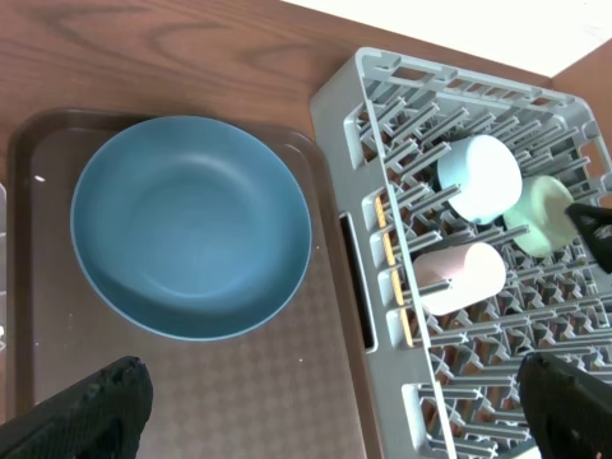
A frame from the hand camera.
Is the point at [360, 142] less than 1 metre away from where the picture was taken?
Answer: yes
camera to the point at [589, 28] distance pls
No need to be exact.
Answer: 70 centimetres
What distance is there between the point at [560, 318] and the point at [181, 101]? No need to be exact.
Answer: 60 centimetres
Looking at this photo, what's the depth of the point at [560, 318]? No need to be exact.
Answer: 59 centimetres
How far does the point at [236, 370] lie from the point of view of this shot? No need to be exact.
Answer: 38 centimetres
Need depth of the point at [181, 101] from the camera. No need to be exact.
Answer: 45 centimetres
